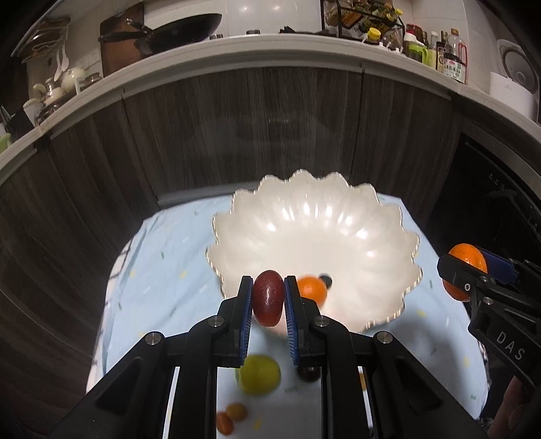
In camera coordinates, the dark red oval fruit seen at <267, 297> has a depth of 11.0 centimeters.
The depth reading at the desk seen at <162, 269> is 30.0 centimeters.
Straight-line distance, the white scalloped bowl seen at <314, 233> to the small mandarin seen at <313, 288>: 13.9 centimeters.
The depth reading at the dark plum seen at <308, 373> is 17.7 centimeters.
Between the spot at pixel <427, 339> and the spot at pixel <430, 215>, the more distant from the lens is the spot at pixel <430, 215>.
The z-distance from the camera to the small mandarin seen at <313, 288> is 22.3 centimeters.
